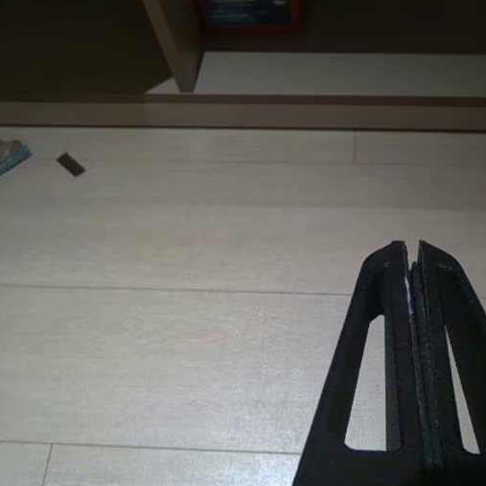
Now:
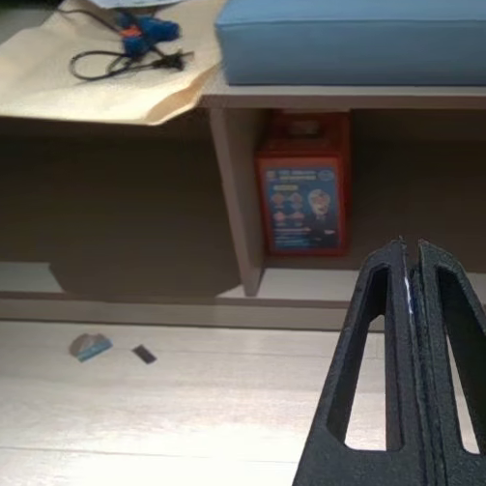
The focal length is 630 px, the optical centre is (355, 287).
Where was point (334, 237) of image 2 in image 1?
[286, 9]
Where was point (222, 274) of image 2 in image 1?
[149, 62]
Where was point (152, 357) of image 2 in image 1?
[80, 167]
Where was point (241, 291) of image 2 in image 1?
[174, 85]
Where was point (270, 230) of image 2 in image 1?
[203, 1]
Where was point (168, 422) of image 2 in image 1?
[106, 248]
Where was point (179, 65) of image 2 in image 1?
out of view
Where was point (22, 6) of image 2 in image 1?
out of view
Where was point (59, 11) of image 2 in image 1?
out of view
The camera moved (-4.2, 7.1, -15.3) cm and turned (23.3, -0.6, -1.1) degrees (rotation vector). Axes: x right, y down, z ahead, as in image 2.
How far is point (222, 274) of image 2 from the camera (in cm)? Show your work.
Same point in image 1: (149, 62)
Lens distortion: small
With the camera's turn undone = (149, 62) rotated by (-23.3, 0.6, 1.1) degrees = (170, 324)
Shift in x = 170 − 222 = -52 px
Pixels from centre = 170 − 355 = -185 px
Depth = (focal length × move right − pixels from centre × move ahead) / shift = (630 × (-4.2) − (-185) × (-15.3)) / (-52) = (-2646 − 2830.5) / (-52) = -5476.5 / (-52) = 105.3 cm
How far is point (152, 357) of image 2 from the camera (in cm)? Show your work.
Same point in image 1: (80, 167)
Lens distortion: small
With the camera's turn undone = (80, 167) rotated by (-23.3, 0.6, 1.1) degrees = (87, 422)
Shift in x = 87 − 152 = -65 px
Pixels from centre = 87 − 355 = -268 px
Depth = (focal length × move right − pixels from centre × move ahead) / shift = (630 × (-4.2) − (-268) × (-15.3)) / (-65) = (-2646 − 4100.4) / (-65) = -6746.4 / (-65) = 103.8 cm
